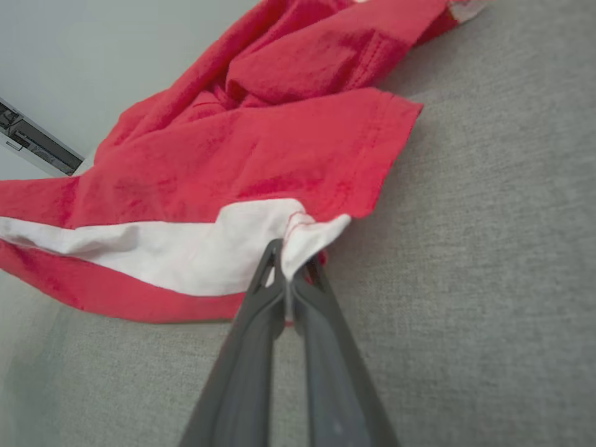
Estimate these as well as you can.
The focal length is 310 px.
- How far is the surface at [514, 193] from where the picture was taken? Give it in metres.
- The depth is 0.109 m.
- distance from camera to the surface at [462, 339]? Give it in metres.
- Approximately 0.098 m.
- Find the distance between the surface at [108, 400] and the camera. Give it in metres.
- The surface at [108, 400] sits about 0.171 m away.
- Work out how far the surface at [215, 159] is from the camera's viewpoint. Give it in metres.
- About 0.159 m from the camera.
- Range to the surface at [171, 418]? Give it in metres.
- It's roughly 0.143 m from the lens.
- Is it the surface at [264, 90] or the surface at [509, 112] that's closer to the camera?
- Should be the surface at [509, 112].
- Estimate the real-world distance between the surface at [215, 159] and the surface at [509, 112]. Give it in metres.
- Roughly 0.131 m.
